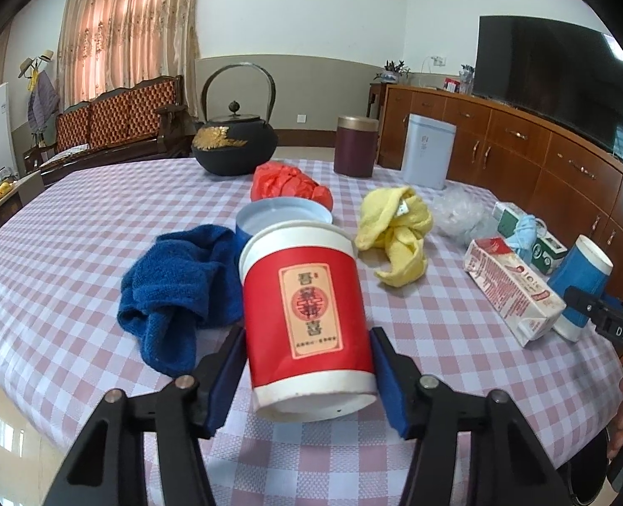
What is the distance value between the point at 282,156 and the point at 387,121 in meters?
0.97

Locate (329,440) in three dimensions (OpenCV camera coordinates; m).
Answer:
(0.010, 0.092, 0.101)

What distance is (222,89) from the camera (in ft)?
6.44

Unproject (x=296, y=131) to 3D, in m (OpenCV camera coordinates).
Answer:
(-0.141, -1.225, 2.371)

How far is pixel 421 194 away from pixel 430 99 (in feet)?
4.73

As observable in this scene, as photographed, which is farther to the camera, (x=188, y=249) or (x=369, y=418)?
(x=188, y=249)

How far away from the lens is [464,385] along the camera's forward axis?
0.13 metres

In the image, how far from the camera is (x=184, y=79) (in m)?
1.74

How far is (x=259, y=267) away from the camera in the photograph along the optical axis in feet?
0.38

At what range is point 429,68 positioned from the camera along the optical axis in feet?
5.54

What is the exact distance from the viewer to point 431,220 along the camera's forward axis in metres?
0.23

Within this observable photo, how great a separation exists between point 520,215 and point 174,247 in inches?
16.42

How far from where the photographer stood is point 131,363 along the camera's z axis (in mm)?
121

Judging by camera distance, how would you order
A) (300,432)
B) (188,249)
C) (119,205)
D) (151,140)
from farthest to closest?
(151,140), (119,205), (188,249), (300,432)

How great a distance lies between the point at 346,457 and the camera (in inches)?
3.70

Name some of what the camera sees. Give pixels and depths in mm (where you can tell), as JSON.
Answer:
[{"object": "red cup", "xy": [309, 316], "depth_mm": 97}, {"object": "worktop", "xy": [83, 241]}]

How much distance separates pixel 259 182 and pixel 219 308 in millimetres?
149

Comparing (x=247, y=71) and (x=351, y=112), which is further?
(x=351, y=112)
